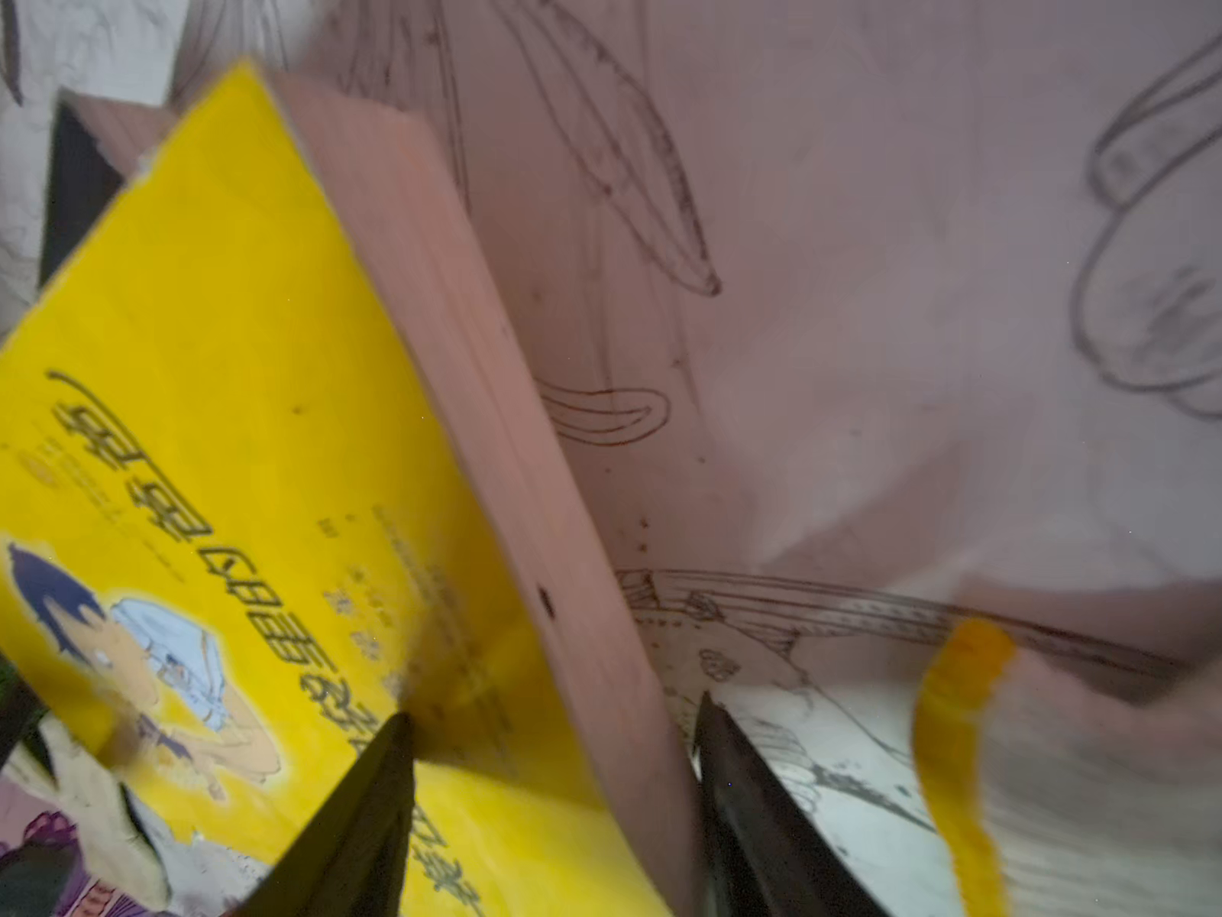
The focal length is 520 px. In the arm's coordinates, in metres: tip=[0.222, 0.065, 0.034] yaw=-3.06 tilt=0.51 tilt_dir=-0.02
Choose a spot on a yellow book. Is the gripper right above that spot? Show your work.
Yellow book: at (214, 445)
Where the gripper would land: (548, 741)
Gap right in the picture ≈ -0.046 m
Gap up in the picture ≈ 0.053 m
Picture right, in the arm's axes = (cos(yaw), sin(yaw)) = (cos(-3.06), sin(-3.06)) = (-0.997, -0.082)
Picture up, in the arm's axes = (-sin(yaw), cos(yaw)) = (0.082, -0.997)
Move = gap right * picture right + gap up * picture up = -0.046 * (-0.997, -0.082) + 0.053 * (0.082, -0.997) = (0.050, -0.049) m
New position = tip + move = (0.222, 0.065) + (0.050, -0.049) = (0.272, 0.016) m
Distance to move = sqrt(0.050^2 + (-0.049)^2) = 0.070 m
Lined up (within 0.02 m)? 0.070 >= 0.02, so no
